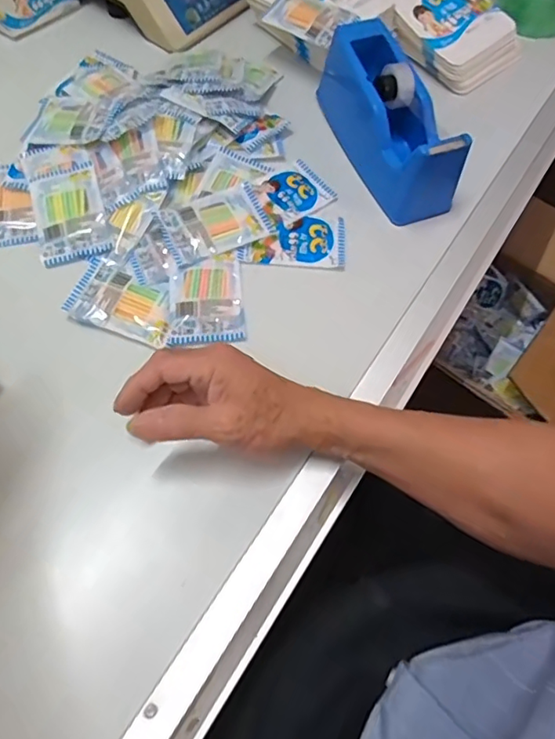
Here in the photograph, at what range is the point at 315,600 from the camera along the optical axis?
53.5cm

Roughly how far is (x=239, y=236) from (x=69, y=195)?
0.558 feet

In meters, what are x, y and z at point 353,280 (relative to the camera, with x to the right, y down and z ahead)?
(0.073, -0.087, 0.520)

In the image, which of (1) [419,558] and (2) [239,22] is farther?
(2) [239,22]

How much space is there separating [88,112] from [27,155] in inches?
3.00

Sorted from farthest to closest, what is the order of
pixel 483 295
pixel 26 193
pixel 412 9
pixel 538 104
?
pixel 483 295
pixel 538 104
pixel 412 9
pixel 26 193

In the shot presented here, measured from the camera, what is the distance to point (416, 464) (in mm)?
393

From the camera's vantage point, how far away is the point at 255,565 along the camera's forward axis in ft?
1.54

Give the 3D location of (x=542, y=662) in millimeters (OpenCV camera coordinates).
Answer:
(156, 168, 356)

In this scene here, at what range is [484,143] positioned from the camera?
0.69 metres

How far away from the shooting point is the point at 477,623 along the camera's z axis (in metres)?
0.47

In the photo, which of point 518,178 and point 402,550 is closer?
point 402,550

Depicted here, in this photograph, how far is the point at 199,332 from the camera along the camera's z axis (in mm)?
480

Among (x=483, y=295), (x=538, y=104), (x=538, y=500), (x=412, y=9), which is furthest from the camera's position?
(x=483, y=295)

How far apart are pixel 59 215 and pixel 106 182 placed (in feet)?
0.18

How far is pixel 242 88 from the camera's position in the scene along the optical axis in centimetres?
56.5

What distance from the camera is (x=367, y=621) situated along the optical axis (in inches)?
19.29

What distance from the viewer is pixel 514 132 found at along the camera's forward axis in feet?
2.24

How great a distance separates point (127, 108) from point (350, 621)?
527 millimetres

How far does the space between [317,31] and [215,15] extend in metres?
0.16

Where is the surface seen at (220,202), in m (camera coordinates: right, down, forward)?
(-0.056, -0.165, 0.520)

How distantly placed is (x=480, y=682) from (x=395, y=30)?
0.63m

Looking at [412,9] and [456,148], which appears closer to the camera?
[456,148]
